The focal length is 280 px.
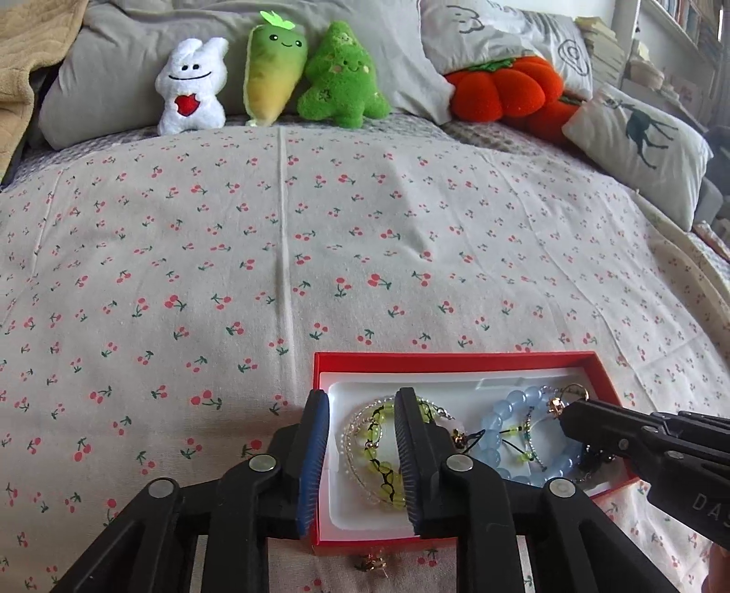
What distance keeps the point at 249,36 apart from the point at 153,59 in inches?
7.60

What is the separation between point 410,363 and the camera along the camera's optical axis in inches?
6.78

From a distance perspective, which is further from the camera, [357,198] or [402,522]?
[357,198]

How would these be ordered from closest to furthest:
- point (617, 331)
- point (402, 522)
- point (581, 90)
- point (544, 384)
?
1. point (402, 522)
2. point (544, 384)
3. point (617, 331)
4. point (581, 90)

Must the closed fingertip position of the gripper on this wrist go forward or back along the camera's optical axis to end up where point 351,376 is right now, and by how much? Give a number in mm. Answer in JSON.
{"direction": "forward", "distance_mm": 42}

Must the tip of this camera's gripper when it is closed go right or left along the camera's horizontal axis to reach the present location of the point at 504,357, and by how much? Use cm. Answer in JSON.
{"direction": "right", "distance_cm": 7.9}

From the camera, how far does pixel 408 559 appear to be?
0.14 meters

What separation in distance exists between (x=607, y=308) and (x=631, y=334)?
41 millimetres

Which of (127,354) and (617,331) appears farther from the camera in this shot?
(617,331)

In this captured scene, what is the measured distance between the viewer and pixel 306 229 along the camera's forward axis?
31.2cm

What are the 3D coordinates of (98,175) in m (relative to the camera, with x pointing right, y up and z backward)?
(-0.321, 0.157, -0.286)

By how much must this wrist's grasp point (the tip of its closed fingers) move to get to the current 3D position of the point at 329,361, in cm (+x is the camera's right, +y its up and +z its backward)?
(-1.8, 0.8, -3.5)

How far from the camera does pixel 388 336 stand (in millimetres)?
240

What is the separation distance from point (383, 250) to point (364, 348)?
0.11m

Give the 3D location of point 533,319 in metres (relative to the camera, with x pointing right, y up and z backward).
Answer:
(0.148, -0.011, -0.269)

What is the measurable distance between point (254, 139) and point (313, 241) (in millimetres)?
182

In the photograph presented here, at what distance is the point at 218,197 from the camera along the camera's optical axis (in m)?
0.31

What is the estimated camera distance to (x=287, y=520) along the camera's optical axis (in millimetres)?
62

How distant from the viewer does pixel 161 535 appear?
4.7cm

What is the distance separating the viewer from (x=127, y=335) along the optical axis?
0.20m

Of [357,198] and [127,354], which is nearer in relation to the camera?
[127,354]

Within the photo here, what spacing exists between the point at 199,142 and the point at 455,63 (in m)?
0.69

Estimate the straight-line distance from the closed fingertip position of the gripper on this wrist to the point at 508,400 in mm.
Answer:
93

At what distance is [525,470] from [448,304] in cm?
14.5

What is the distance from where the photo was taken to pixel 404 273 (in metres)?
0.27

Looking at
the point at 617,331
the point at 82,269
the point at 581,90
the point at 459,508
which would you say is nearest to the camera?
the point at 459,508

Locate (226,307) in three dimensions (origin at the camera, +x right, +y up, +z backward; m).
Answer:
(-0.102, -0.001, -0.232)
